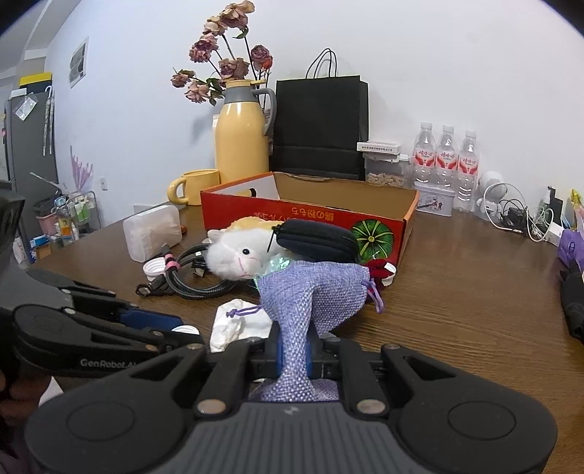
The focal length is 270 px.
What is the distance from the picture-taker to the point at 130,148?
1.162 m

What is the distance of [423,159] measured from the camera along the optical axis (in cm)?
61.3

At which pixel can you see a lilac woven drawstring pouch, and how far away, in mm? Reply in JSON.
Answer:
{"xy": [314, 295], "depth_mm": 140}

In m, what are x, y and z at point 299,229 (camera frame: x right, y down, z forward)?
(0.006, -0.028, 0.224)

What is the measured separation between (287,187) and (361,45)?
50.7 centimetres

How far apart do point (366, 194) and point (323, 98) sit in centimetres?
31.2

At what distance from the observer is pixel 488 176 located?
0.542 m

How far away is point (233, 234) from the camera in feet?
0.862

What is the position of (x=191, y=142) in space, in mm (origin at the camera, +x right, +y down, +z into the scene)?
(-415, -493, 982)

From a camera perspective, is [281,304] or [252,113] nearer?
[281,304]

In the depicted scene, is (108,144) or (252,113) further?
(108,144)

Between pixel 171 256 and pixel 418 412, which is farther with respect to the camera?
pixel 171 256

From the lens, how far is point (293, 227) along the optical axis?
22.6 centimetres

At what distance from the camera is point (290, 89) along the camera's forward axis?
0.641 meters

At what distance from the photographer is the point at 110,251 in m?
0.393

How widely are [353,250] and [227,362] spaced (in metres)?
0.161

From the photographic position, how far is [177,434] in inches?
1.69

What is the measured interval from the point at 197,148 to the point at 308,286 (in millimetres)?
1045
